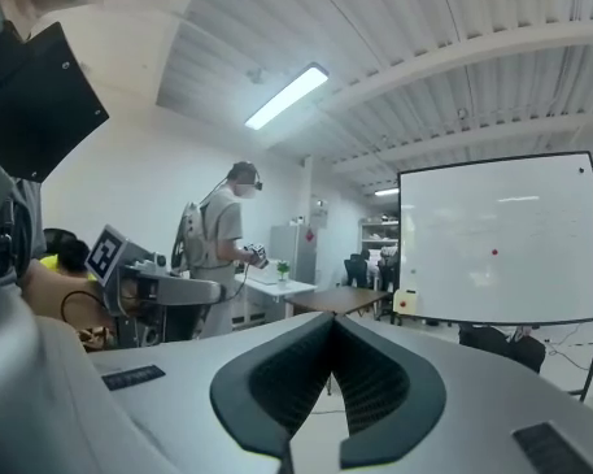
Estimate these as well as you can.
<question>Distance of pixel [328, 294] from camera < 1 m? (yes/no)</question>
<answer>No</answer>
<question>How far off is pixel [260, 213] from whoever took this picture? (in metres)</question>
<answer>3.41</answer>
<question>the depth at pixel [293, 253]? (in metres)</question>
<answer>3.08</answer>
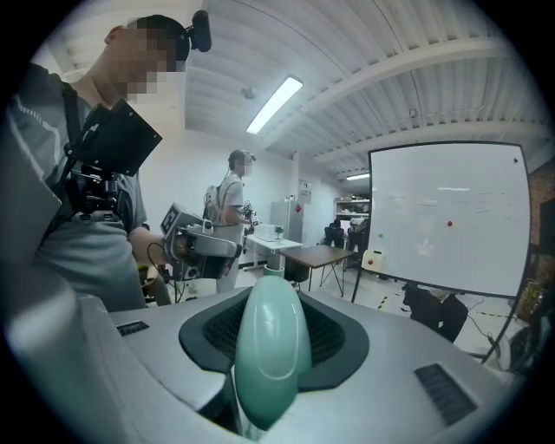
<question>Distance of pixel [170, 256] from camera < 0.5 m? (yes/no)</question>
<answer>Yes</answer>
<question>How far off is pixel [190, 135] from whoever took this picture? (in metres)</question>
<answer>2.27</answer>
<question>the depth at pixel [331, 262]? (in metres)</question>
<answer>1.44</answer>
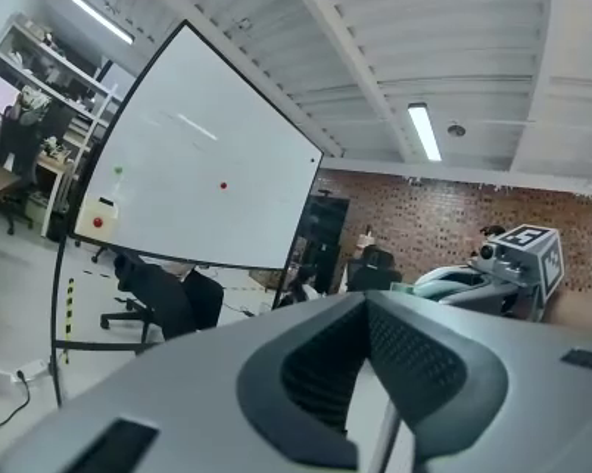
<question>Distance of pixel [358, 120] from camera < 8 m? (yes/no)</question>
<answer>Yes</answer>
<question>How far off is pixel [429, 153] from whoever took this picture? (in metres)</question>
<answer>2.56</answer>
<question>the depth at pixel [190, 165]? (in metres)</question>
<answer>1.02</answer>
